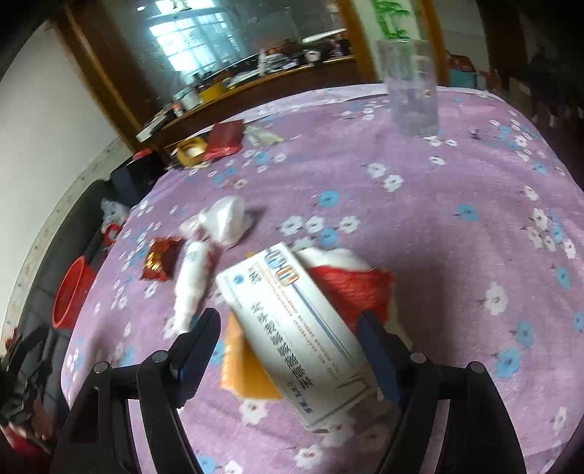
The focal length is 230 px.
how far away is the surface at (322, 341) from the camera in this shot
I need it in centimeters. Roughly 11.0 cm
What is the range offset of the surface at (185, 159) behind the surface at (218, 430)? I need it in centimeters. Roughly 31.1 cm
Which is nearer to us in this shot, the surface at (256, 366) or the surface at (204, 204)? The surface at (256, 366)
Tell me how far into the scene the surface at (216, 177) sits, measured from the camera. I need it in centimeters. Roughly 37.8 cm
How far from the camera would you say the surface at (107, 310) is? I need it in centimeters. Roughly 28.1 cm
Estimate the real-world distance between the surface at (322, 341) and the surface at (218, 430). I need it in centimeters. Roughly 12.3 cm
